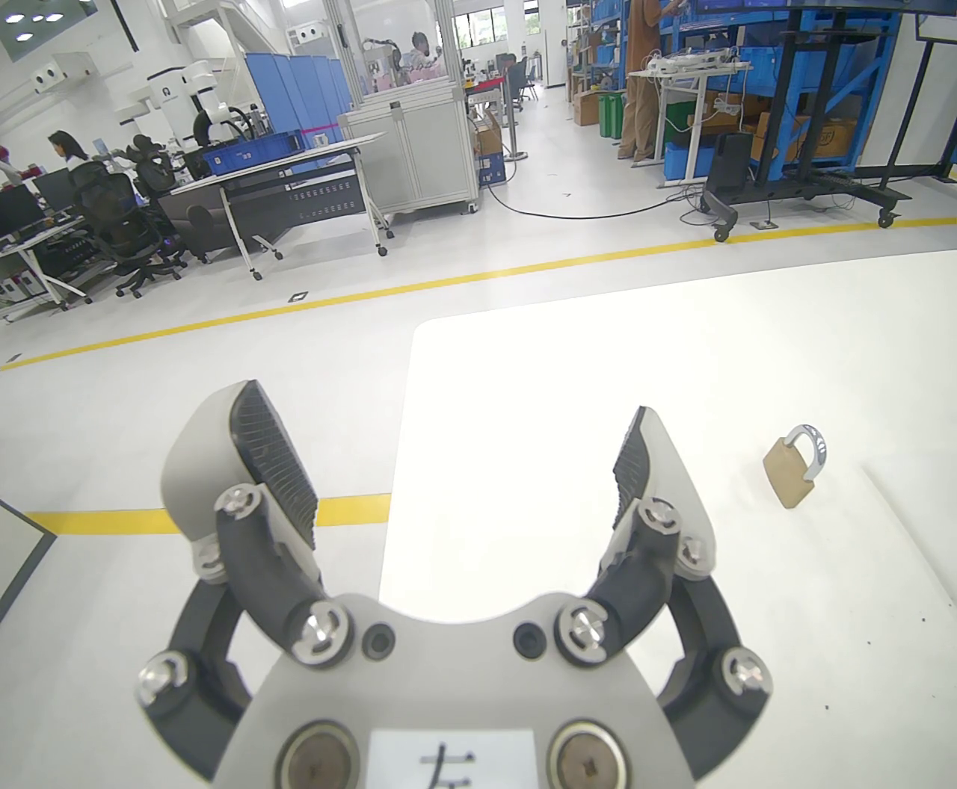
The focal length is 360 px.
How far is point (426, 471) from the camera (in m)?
0.343
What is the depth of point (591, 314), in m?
0.472
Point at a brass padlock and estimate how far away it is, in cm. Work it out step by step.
Position in the image: (792, 477)
Edge pixels: (775, 443), (812, 480)
Apparent size = sqrt((812 - 775)**2 + (480 - 443)**2) = 52 px
Actual size ~ 3.9 cm
Depth = focal length * actual size / apparent size = 360 * 3.9 / 52 = 27.0 cm
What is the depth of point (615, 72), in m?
4.851
